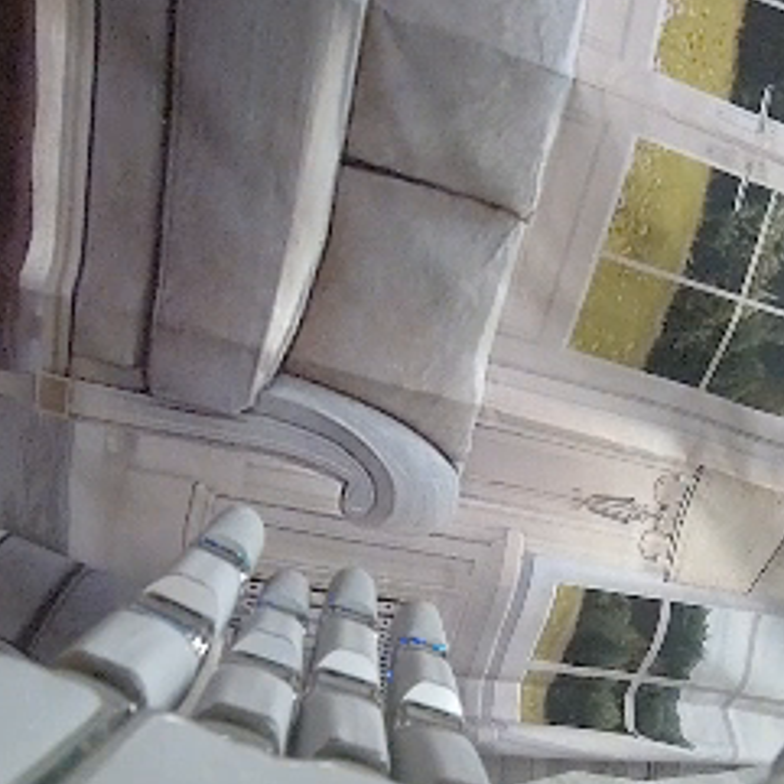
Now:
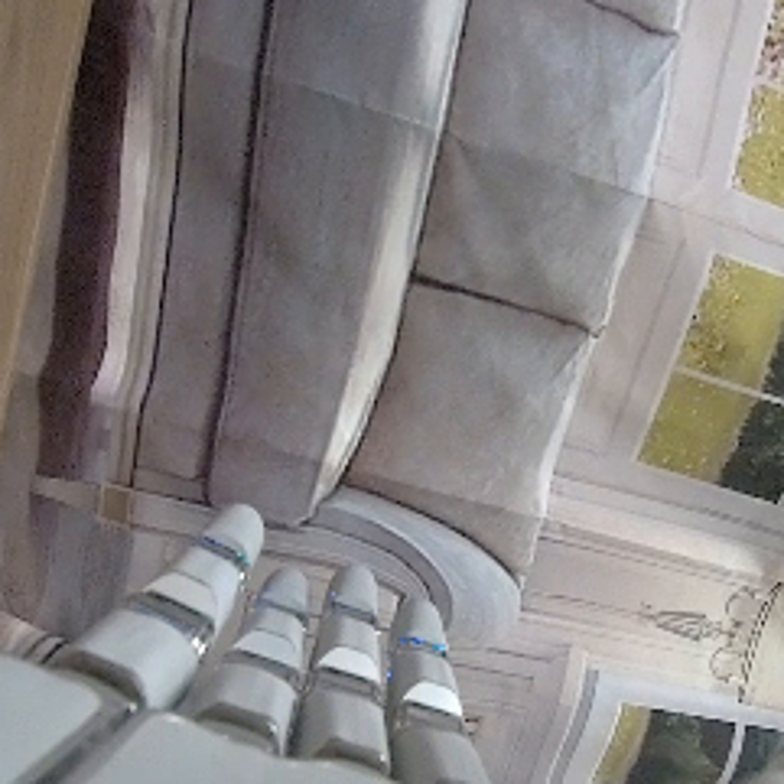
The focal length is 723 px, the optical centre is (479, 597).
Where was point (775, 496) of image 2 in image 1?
[697, 380]
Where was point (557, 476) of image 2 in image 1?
[491, 363]
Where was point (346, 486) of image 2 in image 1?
[286, 374]
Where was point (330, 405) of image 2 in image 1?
[266, 291]
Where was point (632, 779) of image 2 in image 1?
[568, 655]
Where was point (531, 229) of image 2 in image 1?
[460, 109]
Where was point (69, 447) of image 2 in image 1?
[1, 335]
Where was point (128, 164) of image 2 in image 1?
[43, 29]
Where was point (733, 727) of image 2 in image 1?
[659, 603]
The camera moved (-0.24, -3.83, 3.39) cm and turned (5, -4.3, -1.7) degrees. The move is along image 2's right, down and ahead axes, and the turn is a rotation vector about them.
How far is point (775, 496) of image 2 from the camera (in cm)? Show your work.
In image 1: (697, 380)
Lens distortion: small, but non-square pixels can throw off triangulation
Estimated depth: about 62.2 cm
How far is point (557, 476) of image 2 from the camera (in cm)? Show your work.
In image 1: (491, 363)
Lens distortion: small, but non-square pixels can throw off triangulation
Estimated depth: about 61.2 cm
